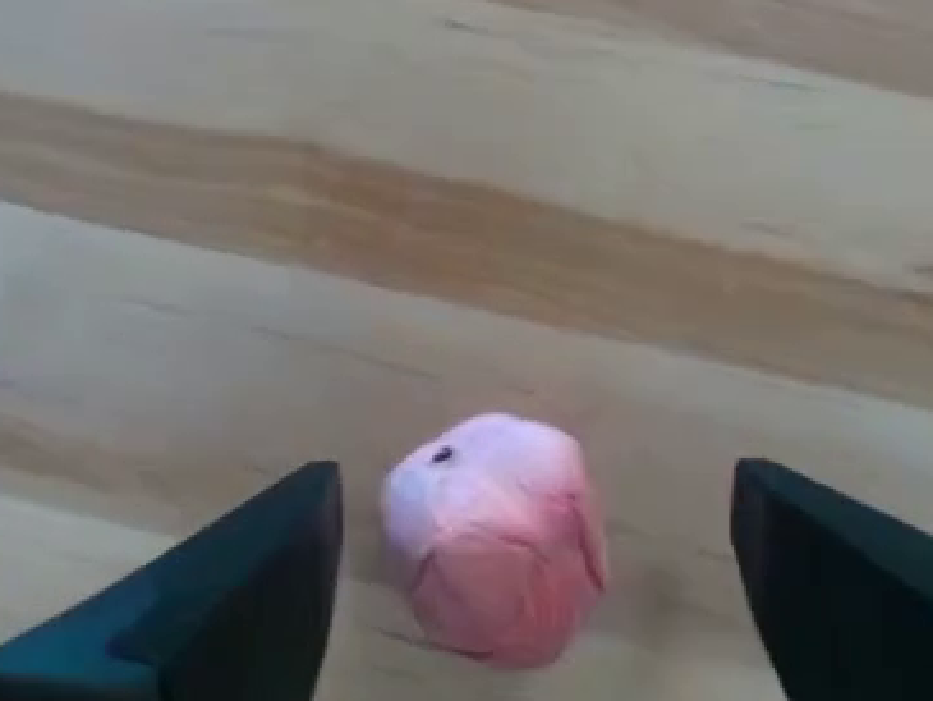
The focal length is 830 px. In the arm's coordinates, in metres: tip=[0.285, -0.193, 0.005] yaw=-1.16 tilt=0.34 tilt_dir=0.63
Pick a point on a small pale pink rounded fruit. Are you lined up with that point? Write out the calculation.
Small pale pink rounded fruit: pixel (494, 538)
Going straight down, the gripper lands at: (548, 494)
Error right in the picture ≈ -0.006 m
Error up in the picture ≈ -0.004 m
Picture right, in the arm's axes = (cos(yaw), sin(yaw)) = (cos(-1.16), sin(-1.16)) = (0.399, -0.917)
Picture up, in the arm's axes = (-sin(yaw), cos(yaw)) = (0.917, 0.399)
Move = error right × picture right + error up × picture up = -0.006 × (0.399, -0.917) + (-0.004) × (0.917, 0.399) = (-0.006, 0.004) m
New position = tip + move = (0.285, -0.193) + (-0.006, 0.004) = (0.279, -0.189) m
Distance to move = √((-0.006)² + 0.004²) = 0.007 m
Lined up (within 0.02 m)? 0.007 < 0.02, so yes
